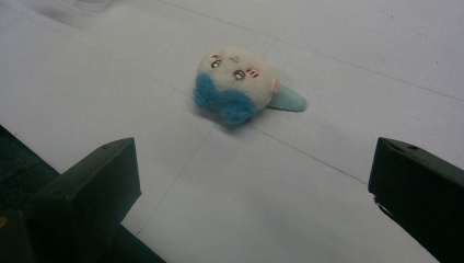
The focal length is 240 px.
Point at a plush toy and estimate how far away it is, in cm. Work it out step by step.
Location: (241, 83)
Edges: (231, 125), (265, 61)
Size in the image = sqrt((265 - 231)**2 + (125 - 61)**2) = 72 px
True size ~ 5.3 cm
Depth = focal length * true size / size in the image = 240 * 5.3 / 72 = 17.7 cm
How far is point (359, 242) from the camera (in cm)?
14.2
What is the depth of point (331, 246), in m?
0.143
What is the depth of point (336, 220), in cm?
14.9
